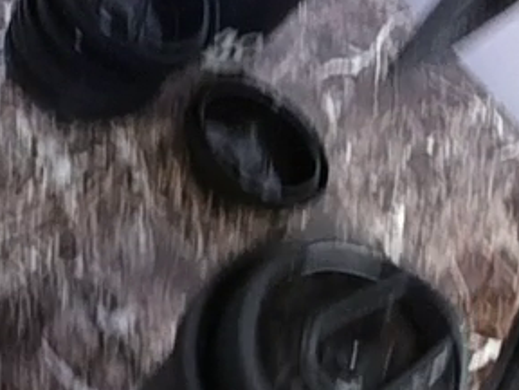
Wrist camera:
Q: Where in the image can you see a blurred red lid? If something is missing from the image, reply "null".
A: null
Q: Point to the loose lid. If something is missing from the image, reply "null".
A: (254, 143)
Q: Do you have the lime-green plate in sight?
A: no
